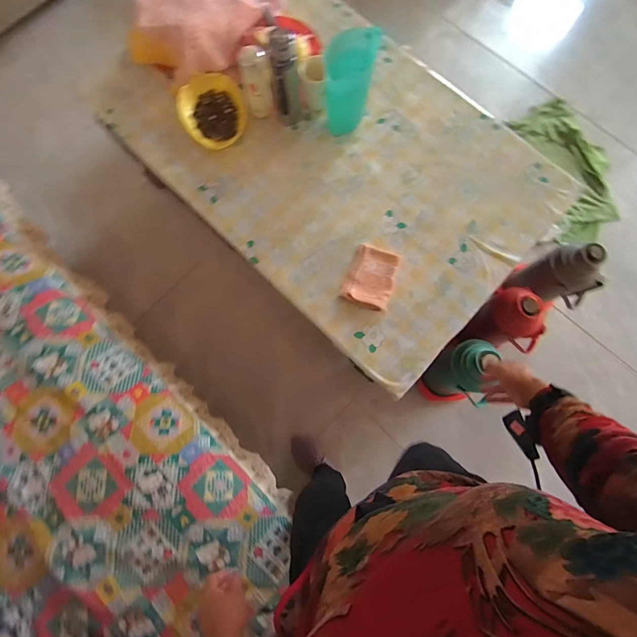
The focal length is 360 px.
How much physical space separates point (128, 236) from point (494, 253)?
139.3cm

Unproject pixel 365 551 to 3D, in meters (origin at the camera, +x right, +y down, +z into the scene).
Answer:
(0.043, 0.212, 0.327)

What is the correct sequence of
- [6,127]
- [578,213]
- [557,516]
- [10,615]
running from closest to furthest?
[557,516] < [10,615] < [578,213] < [6,127]

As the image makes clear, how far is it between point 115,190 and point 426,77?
4.071ft

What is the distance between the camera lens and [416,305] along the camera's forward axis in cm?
94.9

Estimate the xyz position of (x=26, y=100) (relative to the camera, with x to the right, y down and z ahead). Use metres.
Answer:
(-1.474, -1.102, 1.833)

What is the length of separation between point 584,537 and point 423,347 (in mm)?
755

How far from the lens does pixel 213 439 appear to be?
99.0cm

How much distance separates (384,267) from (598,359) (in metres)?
1.101

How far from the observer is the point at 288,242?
981 mm

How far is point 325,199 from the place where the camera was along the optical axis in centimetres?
100.5

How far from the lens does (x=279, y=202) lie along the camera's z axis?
101.3 cm

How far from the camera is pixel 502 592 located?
0.202 m

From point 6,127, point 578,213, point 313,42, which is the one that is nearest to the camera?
point 313,42

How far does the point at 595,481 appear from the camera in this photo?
356 millimetres

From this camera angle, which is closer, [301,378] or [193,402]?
[193,402]

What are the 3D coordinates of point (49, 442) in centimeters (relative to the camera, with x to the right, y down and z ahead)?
(-68.6, 31.5, 92.3)

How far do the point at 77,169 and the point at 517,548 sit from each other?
1820mm

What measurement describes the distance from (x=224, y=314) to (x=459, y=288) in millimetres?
878

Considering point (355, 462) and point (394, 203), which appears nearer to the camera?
point (394, 203)

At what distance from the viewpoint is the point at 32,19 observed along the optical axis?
1.752 metres

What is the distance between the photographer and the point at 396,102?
3.581 ft

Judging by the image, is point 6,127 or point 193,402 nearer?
point 193,402
